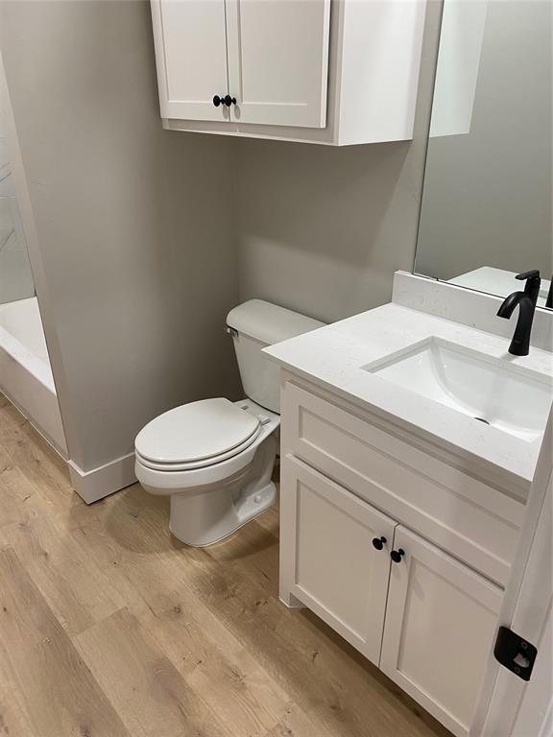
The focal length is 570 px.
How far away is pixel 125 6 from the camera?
1751 mm

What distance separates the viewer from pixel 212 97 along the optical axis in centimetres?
164

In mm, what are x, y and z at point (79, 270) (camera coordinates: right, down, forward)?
(-659, -329, 1920)

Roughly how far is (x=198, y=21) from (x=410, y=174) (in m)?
0.72

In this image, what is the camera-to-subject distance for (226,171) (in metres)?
2.22

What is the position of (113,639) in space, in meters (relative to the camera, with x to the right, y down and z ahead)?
(-0.49, 0.81, 1.71)

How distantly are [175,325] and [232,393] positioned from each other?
501 mm

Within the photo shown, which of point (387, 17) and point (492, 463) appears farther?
point (387, 17)

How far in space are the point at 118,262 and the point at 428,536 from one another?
1.39 m

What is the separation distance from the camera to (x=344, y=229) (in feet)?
6.23

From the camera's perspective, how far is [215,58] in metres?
1.58

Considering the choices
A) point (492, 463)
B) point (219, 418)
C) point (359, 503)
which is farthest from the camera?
point (219, 418)

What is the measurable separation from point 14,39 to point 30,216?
1.57 ft

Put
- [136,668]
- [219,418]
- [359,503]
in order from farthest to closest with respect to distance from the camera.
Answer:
[219,418]
[136,668]
[359,503]

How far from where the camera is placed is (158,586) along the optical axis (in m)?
1.89

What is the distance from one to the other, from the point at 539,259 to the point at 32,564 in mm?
1853

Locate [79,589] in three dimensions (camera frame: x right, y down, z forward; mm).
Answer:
(-645, 723, 1879)

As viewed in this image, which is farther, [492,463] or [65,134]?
[65,134]

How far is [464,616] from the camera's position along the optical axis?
1.20 m

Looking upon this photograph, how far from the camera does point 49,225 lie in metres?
1.80

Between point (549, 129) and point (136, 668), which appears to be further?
point (136, 668)

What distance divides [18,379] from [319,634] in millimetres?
1732

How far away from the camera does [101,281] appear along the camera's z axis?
1.99 metres
